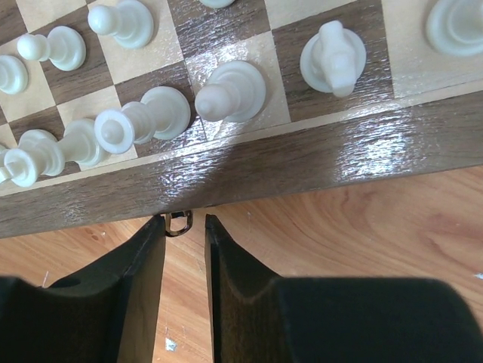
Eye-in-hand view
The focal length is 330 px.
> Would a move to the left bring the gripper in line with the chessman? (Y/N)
N.
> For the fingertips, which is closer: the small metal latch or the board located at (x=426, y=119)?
small metal latch
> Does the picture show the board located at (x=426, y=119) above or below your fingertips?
Above.
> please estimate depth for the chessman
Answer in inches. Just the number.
3.2
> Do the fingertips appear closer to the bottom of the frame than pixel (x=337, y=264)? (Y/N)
N.
